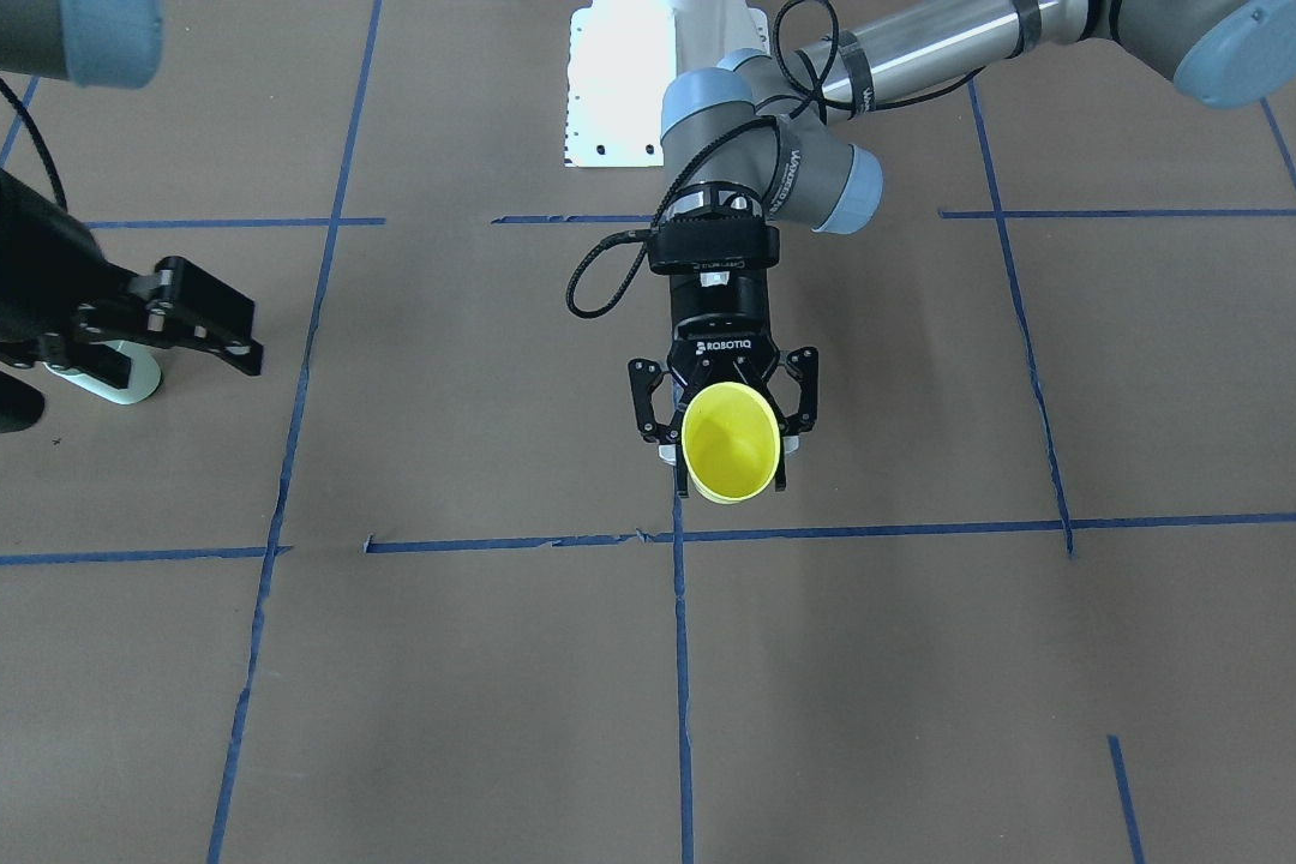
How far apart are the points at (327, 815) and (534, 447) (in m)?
0.381
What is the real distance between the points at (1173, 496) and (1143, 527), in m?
0.058
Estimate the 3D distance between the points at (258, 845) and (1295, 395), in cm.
113.4
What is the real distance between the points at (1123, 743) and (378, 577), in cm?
72.5
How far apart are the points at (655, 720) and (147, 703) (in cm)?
46.2
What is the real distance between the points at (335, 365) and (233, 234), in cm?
23.0
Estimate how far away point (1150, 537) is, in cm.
85.5
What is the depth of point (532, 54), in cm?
109.5
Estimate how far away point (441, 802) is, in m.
0.726
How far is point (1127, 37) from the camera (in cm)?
77.0
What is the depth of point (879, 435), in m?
0.889
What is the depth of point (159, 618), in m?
0.783
